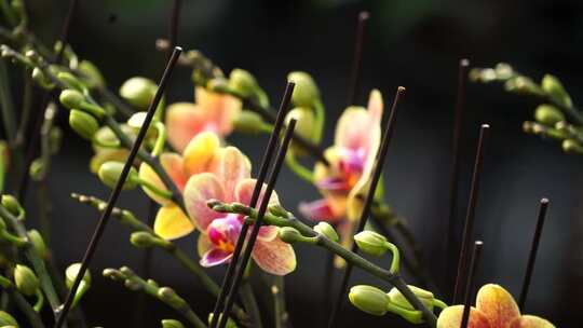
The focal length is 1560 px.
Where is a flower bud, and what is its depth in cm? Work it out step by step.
Pixel: (417, 292)
Edge pixels: (389, 297), (434, 299)
Apparent span = √((434 - 389)² + (299 - 297)²) = 45 px
Physical span ≈ 2.3 cm
Depth = focal length · physical span / apparent span = 1560 · 2.3 / 45 = 79.7 cm
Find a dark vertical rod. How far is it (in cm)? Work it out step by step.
Pixel: (455, 178)
Edge pixels: (448, 292), (463, 59)
Apparent span = √((463 - 448)² + (292 - 59)²) = 233 px
Physical span ≈ 14.8 cm
Depth = focal length · physical span / apparent span = 1560 · 14.8 / 233 = 99.1 cm
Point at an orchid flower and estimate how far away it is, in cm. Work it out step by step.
Pixel: (348, 166)
Edge pixels: (329, 221), (374, 90)
Apparent span = √((374 - 329)² + (221 - 90)²) = 139 px
Physical span ≈ 9.3 cm
Depth = focal length · physical span / apparent span = 1560 · 9.3 / 139 = 104.4 cm
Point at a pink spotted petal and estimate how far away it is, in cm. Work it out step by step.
Pixel: (200, 199)
Edge pixels: (201, 230), (204, 173)
Apparent span = √((204 - 201)² + (230 - 173)²) = 57 px
Physical span ≈ 3.2 cm
Depth = focal length · physical span / apparent span = 1560 · 3.2 / 57 = 87.6 cm
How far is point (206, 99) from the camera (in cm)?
110.9
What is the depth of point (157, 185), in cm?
90.1
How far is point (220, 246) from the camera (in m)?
0.86
